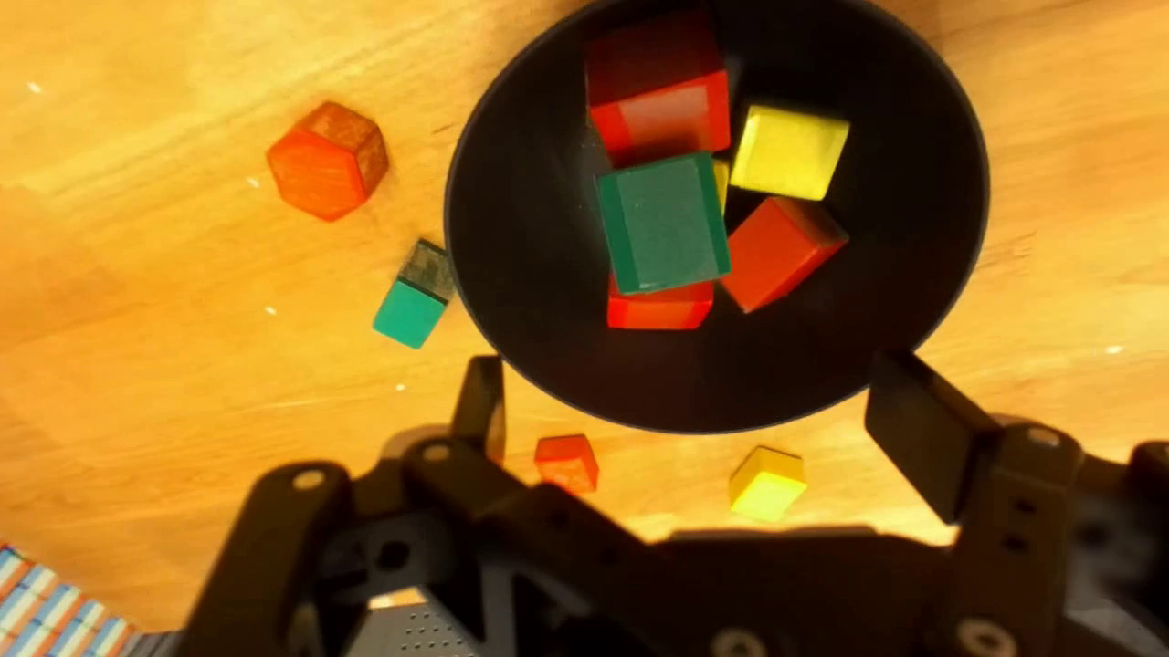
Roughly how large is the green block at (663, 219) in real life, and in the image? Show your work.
Physical span ≈ 3.8 cm
Edges: (652, 163), (678, 286)
Span in pixels = √((678 - 652)² + (286 - 163)²) = 126 px
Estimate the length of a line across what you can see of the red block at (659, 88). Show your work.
Physical span ≈ 4.0 cm
Edges: (588, 101), (726, 76)
Span in pixels = √((726 - 588)² + (101 - 76)²) = 140 px
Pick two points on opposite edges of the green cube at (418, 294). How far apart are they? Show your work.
Physical span ≈ 2.3 cm
Edges: (395, 282), (444, 309)
Span in pixels = √((444 - 395)² + (309 - 282)²) = 56 px
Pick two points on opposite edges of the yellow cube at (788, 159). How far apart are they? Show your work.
Physical span ≈ 2.8 cm
Edges: (781, 194), (798, 112)
Span in pixels = √((798 - 781)² + (194 - 112)²) = 84 px
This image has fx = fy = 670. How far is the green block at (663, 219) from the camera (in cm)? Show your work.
Distance = focal length × physical span / span in pixels = 670 × 3.8 / 126 = 20.2 cm
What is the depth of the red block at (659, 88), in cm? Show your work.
Distance = focal length × physical span / span in pixels = 670 × 4.0 / 140 = 19.1 cm
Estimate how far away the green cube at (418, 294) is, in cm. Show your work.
Distance = focal length × physical span / span in pixels = 670 × 2.3 / 56 = 27.5 cm
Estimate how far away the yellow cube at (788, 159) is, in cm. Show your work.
Distance = focal length × physical span / span in pixels = 670 × 2.8 / 84 = 22.3 cm
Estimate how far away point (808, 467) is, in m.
0.370
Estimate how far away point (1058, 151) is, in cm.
24.7
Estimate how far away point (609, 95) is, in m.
0.196
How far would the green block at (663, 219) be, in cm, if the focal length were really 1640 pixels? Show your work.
Distance = focal length × physical span / span in pixels = 1640 × 3.8 / 126 = 49.5 cm
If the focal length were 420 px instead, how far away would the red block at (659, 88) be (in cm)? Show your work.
Distance = focal length × physical span / span in pixels = 420 × 4.0 / 140 = 12.0 cm
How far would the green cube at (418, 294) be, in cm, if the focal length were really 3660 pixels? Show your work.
Distance = focal length × physical span / span in pixels = 3660 × 2.3 / 56 = 150.3 cm
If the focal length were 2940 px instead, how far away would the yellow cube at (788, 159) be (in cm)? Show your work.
Distance = focal length × physical span / span in pixels = 2940 × 2.8 / 84 = 98.0 cm
